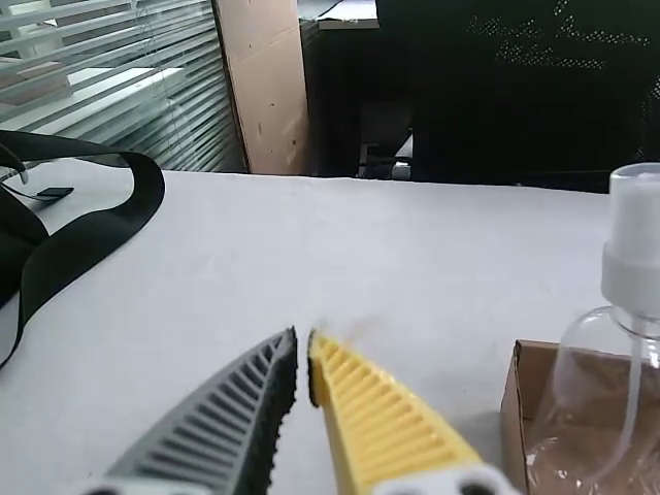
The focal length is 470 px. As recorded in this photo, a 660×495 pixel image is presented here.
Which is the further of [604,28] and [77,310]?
[604,28]

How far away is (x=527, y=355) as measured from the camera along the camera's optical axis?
0.194m

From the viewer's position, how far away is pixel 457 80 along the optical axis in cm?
45.3

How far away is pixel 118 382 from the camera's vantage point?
0.755 ft

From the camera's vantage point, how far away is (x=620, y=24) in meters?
0.388

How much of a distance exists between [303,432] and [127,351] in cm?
10.3

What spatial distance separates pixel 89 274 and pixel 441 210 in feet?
0.760

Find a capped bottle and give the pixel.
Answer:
[623,309]

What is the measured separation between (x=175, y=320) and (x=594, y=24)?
0.407 meters

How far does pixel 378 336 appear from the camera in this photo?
0.250m

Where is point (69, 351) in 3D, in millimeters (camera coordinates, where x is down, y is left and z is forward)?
(56, 132, 244)

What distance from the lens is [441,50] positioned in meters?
0.441

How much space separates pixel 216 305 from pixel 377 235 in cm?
11.3

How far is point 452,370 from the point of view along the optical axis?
235 mm

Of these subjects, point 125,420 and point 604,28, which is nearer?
point 125,420

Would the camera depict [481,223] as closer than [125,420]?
No

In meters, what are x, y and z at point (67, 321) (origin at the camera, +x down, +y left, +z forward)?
(0.043, 0.141, 0.258)

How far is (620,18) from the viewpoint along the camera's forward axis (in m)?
0.385
